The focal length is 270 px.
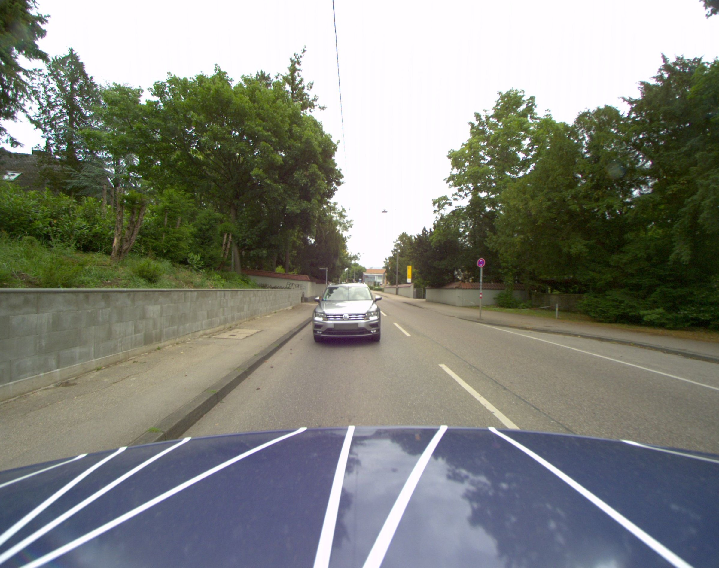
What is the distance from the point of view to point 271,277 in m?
22.4

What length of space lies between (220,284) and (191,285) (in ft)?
8.17

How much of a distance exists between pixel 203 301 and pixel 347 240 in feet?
98.0

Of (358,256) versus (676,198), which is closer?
(676,198)

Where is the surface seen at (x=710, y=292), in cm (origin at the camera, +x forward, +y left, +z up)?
(1054, -1299, -33)

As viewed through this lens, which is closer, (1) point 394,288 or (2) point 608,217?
(2) point 608,217

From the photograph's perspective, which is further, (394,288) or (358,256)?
(394,288)

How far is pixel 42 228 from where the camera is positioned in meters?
6.36

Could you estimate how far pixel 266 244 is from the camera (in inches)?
705

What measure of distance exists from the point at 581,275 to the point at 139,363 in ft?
55.8

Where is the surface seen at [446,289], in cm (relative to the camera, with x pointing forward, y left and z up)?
(2488, -776, -50)

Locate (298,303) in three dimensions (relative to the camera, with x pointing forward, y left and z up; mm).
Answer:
(19671, 4482, -1412)

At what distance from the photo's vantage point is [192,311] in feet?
21.6

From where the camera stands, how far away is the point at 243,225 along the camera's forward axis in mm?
18441

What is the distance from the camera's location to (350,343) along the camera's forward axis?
788cm

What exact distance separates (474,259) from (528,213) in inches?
594

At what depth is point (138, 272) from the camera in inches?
269

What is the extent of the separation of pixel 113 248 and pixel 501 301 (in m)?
22.8

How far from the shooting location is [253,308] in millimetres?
10691

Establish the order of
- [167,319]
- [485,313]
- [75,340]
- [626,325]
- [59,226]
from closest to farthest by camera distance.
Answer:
[75,340], [167,319], [59,226], [626,325], [485,313]

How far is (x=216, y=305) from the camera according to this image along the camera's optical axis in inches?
305

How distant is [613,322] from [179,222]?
728 inches

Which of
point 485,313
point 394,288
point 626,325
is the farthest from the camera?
point 394,288
